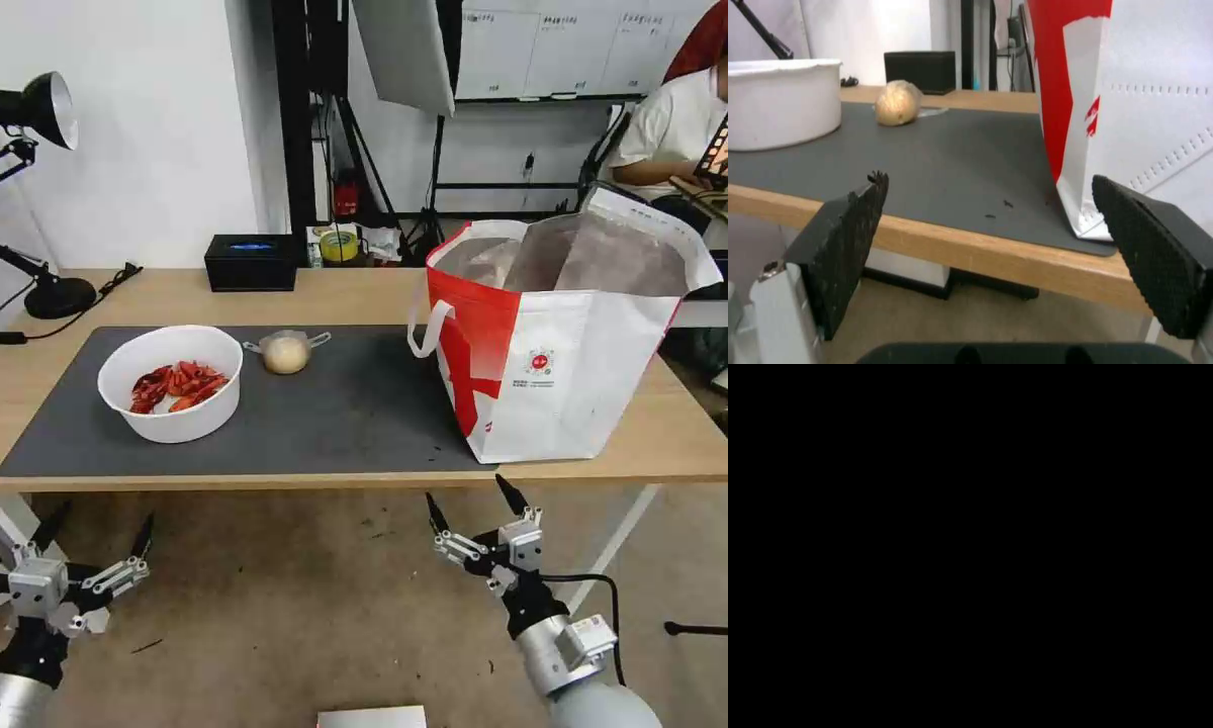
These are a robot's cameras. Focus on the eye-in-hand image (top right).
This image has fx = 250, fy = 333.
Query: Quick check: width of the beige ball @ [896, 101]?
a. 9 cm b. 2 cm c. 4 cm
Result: a
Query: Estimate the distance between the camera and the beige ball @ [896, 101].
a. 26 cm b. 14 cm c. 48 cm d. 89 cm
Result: c
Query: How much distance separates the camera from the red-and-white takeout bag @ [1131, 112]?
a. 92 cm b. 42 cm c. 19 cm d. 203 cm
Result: c
